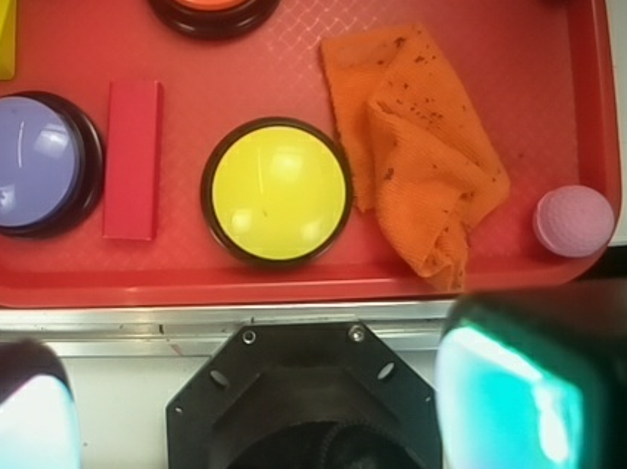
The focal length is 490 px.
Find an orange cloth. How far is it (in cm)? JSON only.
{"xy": [428, 173], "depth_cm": 25.3}
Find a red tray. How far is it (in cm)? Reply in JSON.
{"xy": [530, 56], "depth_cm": 29.4}
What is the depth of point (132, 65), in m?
0.28
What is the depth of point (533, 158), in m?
0.29
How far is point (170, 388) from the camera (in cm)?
27.8
